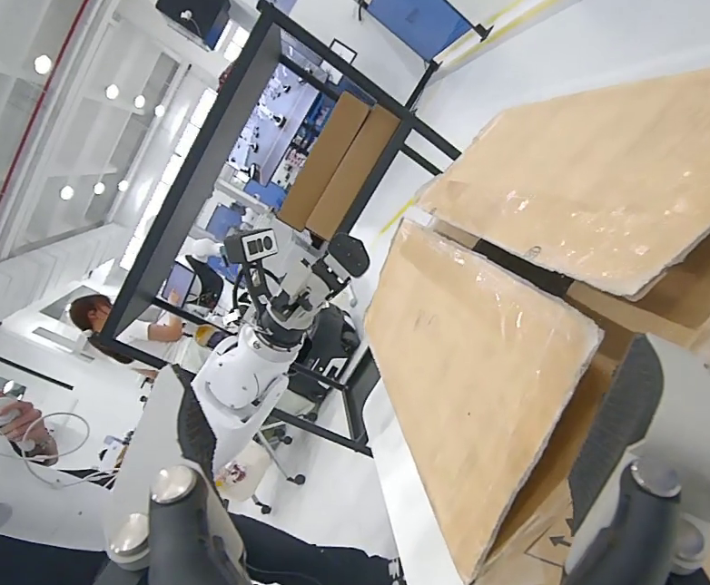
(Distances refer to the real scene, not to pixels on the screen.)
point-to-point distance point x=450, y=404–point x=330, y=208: 0.762 metres.
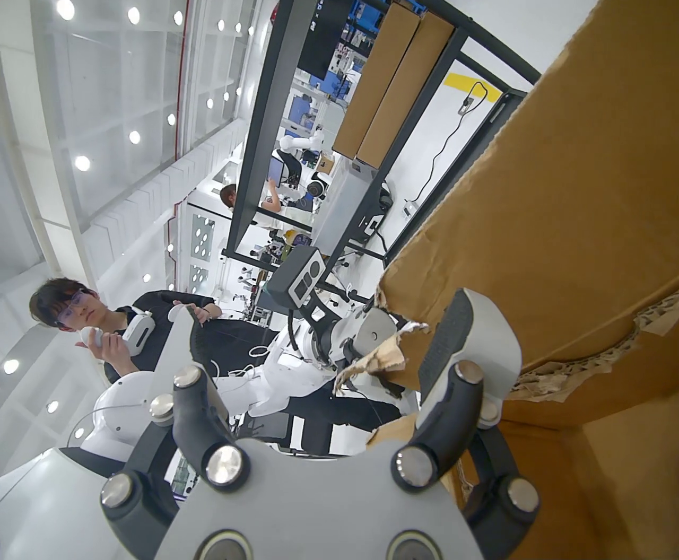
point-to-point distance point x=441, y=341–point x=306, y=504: 0.064 metres.
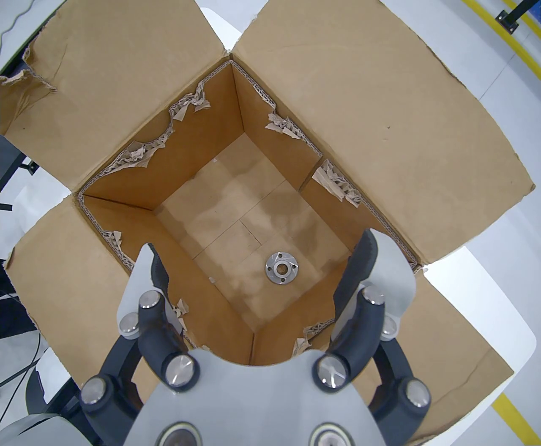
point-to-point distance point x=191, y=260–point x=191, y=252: 0.015 metres.
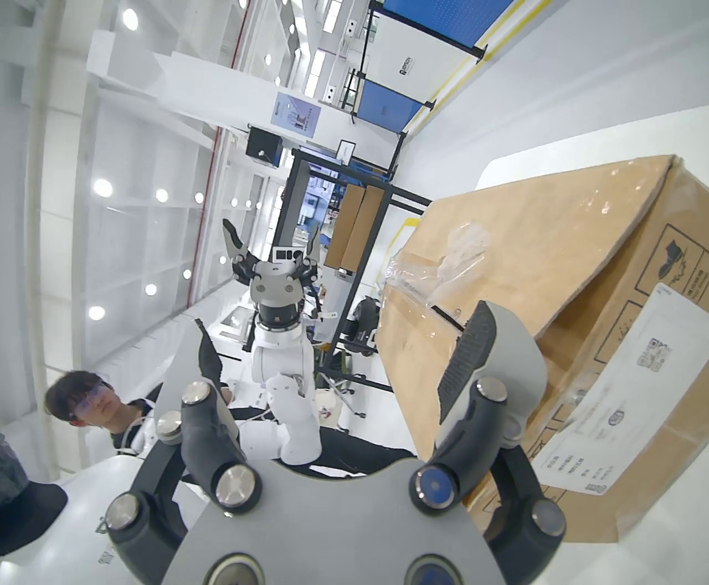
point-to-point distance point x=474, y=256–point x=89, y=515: 0.560 metres.
